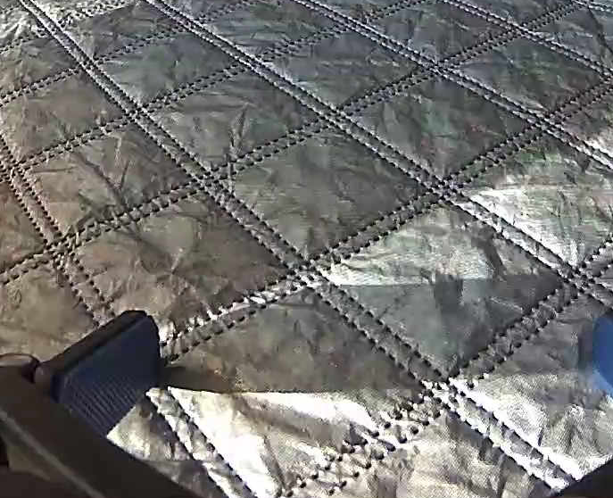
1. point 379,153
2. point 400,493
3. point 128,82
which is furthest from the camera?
point 128,82

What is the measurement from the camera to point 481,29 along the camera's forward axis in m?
0.263

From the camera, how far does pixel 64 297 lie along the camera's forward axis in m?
0.173

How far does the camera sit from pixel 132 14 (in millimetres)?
294

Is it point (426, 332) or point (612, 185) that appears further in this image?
point (612, 185)

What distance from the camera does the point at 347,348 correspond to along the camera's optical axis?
0.515 feet

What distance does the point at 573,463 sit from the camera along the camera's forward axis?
13.0cm

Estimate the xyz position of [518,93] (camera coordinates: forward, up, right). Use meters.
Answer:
(0.228, 0.056, 0.077)

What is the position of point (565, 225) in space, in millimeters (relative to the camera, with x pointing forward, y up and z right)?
(179, 6, 74)

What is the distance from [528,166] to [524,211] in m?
0.021

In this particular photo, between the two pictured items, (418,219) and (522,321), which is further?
(418,219)

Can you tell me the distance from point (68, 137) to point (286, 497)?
15.4 centimetres

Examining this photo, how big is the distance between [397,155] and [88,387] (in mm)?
127

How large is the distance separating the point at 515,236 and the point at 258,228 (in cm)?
7.2

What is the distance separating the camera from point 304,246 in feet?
0.595

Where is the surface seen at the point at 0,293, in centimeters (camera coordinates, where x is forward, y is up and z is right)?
(17.5, -1.4, -8.7)

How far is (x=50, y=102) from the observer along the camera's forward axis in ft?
0.804

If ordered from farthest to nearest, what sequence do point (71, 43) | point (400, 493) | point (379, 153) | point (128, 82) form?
point (71, 43), point (128, 82), point (379, 153), point (400, 493)

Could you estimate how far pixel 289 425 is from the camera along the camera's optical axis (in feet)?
0.471

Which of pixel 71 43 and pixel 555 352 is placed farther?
pixel 71 43

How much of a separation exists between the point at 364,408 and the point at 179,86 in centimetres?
15.2

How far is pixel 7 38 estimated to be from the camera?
0.289 metres

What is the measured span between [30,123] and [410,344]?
0.545 ft
